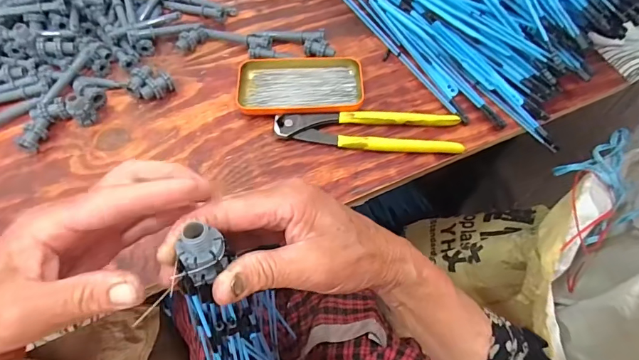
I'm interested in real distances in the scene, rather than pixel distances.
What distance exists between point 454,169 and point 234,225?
0.93m

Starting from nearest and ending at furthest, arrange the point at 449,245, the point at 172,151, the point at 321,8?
the point at 172,151, the point at 321,8, the point at 449,245

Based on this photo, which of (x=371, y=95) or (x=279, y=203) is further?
(x=371, y=95)

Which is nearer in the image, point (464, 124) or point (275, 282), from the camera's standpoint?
point (275, 282)

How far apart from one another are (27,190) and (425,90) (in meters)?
0.46

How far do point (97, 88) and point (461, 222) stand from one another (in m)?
0.71

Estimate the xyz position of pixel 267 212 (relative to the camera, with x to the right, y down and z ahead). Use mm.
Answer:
(-30, 19, 240)

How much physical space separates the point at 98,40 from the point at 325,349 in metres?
0.50

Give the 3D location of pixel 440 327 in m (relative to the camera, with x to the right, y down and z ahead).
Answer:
(0.083, 0.102, 0.285)

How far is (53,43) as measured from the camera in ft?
1.64

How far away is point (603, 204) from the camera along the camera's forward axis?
54.6cm

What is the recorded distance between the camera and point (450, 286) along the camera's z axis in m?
0.28

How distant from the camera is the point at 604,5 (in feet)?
1.45

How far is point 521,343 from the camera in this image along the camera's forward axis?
289 millimetres

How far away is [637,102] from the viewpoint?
76.2 centimetres

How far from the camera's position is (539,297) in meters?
0.47

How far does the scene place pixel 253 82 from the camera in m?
0.50

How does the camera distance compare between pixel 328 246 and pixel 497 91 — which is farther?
pixel 497 91

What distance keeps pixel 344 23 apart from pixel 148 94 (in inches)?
10.62

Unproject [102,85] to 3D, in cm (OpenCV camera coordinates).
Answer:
(-26.2, -11.5, 49.4)

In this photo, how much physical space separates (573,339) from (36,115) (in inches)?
31.17

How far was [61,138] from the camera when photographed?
470 millimetres

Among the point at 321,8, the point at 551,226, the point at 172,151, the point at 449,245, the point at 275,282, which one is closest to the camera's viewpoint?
the point at 275,282
